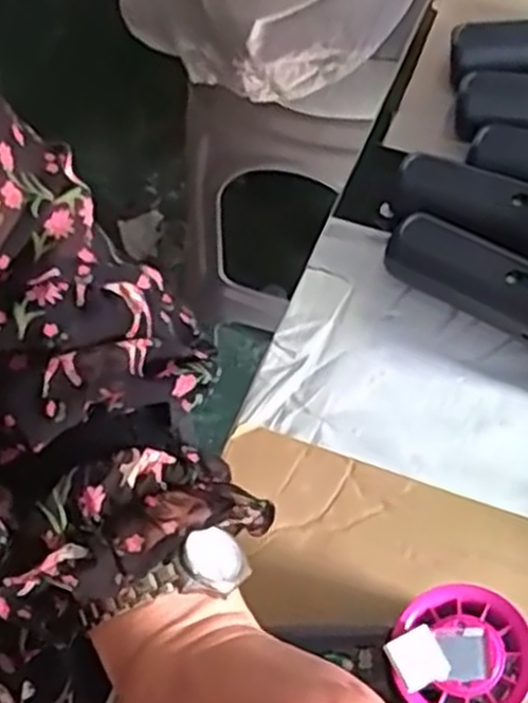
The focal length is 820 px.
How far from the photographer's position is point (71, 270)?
0.339 m

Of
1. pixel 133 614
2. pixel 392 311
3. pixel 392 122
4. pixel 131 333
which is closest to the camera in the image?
pixel 133 614

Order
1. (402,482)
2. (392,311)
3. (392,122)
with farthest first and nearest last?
1. (392,122)
2. (392,311)
3. (402,482)

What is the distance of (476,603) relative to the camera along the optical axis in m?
0.319

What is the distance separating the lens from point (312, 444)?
16.41 inches

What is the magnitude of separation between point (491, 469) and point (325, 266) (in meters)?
0.150

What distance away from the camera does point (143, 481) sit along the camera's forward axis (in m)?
0.317

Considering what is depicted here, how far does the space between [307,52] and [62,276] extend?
53.8 centimetres

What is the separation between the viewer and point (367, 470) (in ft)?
1.336

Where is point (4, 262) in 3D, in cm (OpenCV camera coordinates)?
(-9.7, -3.2, 33.0)

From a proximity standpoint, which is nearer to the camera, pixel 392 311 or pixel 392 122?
pixel 392 311

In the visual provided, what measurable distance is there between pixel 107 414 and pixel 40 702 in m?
0.143

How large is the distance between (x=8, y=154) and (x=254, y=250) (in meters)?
1.283

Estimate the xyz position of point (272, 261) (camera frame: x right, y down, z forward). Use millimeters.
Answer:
(19, -163, 1601)

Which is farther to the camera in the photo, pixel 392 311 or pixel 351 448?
pixel 392 311

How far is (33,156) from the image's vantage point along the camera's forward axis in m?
0.353

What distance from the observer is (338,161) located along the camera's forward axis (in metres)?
0.944

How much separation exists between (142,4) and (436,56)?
1.564 feet

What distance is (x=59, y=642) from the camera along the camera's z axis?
0.316 m

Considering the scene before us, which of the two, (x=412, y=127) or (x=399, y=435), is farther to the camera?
(x=412, y=127)

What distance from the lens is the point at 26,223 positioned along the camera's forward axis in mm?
338

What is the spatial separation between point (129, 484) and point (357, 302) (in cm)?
19.6

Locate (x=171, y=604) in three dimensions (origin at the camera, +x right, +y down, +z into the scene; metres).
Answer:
(-0.034, 0.093, 0.297)
